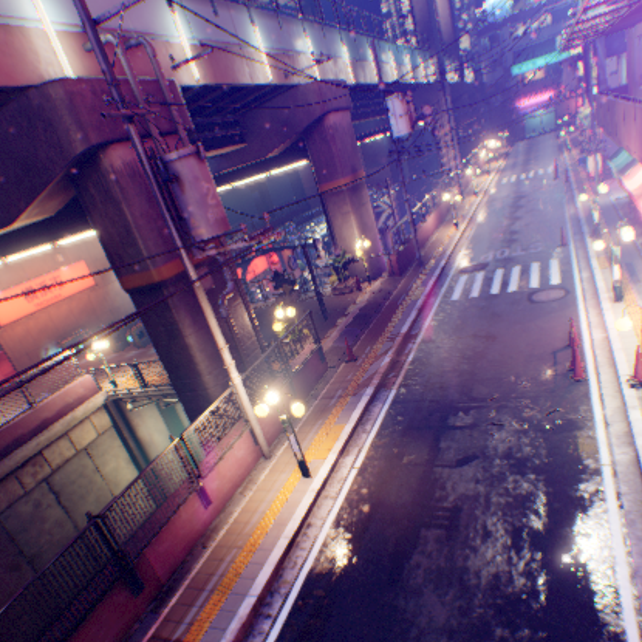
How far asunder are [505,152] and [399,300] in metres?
54.2

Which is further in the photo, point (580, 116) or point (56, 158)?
point (580, 116)

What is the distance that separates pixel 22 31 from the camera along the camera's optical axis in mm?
11254

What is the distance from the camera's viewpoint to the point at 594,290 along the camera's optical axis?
662 inches

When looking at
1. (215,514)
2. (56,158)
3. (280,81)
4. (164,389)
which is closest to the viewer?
(215,514)

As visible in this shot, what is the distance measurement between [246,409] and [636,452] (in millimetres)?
8245

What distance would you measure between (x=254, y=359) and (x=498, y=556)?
9651mm

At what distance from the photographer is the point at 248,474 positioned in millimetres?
11865

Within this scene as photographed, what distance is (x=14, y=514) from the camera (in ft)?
55.5

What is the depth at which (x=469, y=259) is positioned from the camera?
25169 mm

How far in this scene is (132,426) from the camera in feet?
70.3

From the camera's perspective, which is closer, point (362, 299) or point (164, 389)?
point (164, 389)

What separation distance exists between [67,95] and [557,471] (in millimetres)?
12508

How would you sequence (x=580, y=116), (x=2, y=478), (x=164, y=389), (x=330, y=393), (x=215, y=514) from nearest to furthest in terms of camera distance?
(x=215, y=514)
(x=330, y=393)
(x=2, y=478)
(x=164, y=389)
(x=580, y=116)

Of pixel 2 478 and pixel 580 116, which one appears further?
pixel 580 116

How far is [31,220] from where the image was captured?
13373 mm

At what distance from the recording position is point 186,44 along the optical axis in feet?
52.5

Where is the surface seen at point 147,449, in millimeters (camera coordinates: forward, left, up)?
(21779, 7721, -5836)

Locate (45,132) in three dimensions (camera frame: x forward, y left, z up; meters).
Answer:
(11.40, 5.89, 3.95)

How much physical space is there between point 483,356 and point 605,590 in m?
8.57

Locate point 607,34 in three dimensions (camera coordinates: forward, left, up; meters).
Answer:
(19.22, -10.46, 10.25)

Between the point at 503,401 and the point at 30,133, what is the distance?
12437 millimetres

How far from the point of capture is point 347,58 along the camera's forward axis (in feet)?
94.2
